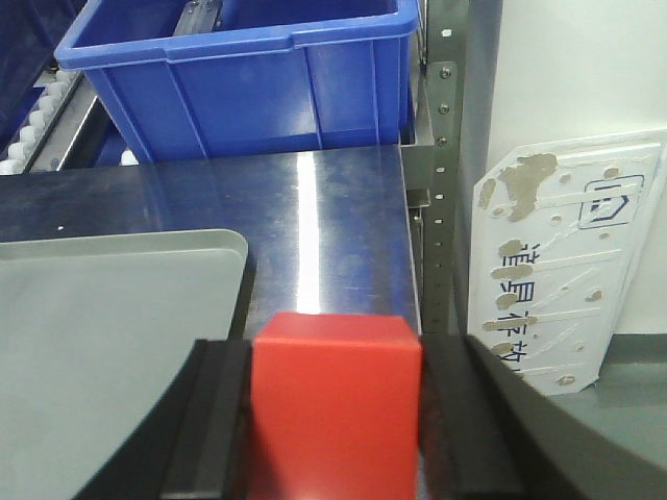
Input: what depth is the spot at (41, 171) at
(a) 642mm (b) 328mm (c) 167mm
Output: a
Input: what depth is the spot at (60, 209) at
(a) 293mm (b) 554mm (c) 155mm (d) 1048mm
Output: b
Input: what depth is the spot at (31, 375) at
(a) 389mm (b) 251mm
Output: a
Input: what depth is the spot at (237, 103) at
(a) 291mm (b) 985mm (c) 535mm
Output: c
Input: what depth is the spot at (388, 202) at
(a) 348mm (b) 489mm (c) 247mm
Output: b
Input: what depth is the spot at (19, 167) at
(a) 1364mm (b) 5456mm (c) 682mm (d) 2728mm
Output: c
